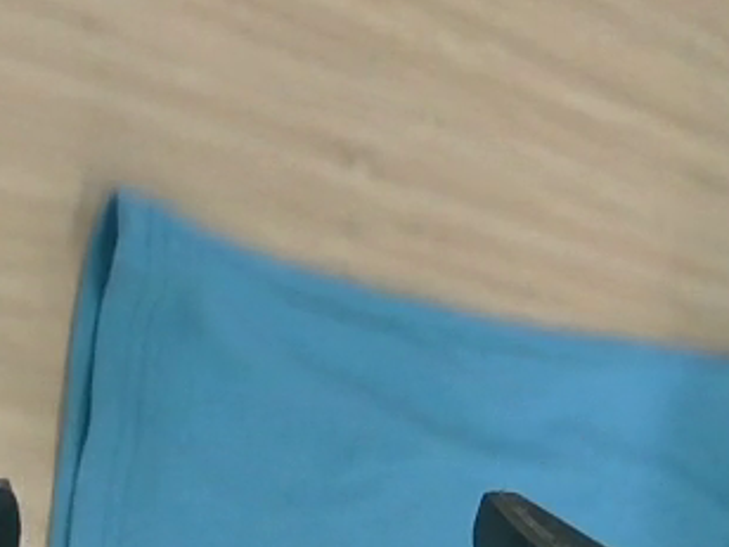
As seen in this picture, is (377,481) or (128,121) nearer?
(128,121)

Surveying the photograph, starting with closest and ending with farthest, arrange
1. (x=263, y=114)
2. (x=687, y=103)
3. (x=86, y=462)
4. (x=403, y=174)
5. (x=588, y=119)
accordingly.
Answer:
(x=86, y=462), (x=263, y=114), (x=403, y=174), (x=588, y=119), (x=687, y=103)

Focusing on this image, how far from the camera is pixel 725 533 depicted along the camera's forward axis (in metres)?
0.413

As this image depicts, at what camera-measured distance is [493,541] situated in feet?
0.447

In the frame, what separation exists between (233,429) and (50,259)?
0.081 m

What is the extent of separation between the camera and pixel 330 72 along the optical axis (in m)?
0.346

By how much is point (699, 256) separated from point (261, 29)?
21.9 cm

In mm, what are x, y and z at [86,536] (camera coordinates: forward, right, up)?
(276, -87, -81)

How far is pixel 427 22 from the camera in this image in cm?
37.0

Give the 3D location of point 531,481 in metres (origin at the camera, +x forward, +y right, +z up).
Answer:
(0.364, 0.065, -0.082)

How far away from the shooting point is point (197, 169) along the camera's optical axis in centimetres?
31.4

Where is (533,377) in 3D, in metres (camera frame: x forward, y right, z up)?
(0.372, 0.066, -0.042)

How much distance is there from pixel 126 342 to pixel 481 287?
142mm

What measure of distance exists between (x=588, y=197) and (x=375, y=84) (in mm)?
106

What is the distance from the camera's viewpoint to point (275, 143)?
13.00 inches

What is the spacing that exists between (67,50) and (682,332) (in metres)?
0.277

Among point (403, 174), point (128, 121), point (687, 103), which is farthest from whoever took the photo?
point (687, 103)

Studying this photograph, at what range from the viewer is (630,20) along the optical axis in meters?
0.424

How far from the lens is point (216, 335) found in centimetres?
30.8

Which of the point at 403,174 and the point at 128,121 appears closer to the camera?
the point at 128,121

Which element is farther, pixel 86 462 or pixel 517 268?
pixel 517 268

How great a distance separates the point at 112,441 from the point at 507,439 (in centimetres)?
15.5

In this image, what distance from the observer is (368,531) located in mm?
326
